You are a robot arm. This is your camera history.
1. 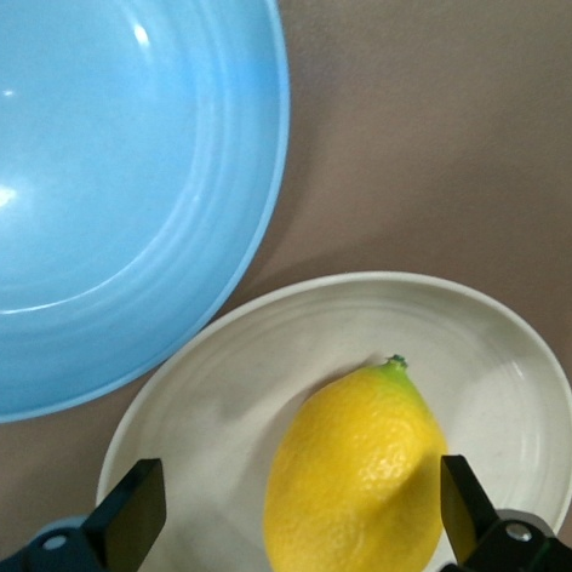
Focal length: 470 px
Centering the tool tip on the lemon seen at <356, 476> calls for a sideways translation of 17 mm to the right.
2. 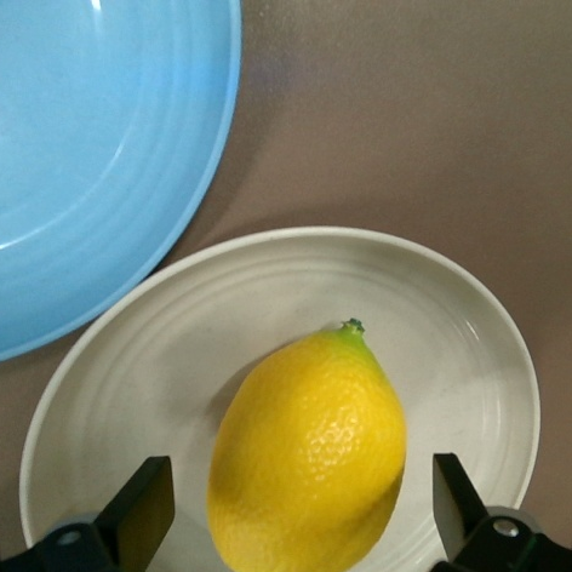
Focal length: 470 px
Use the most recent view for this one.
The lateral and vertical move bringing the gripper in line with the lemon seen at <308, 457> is 3 mm to the right and 17 mm up.
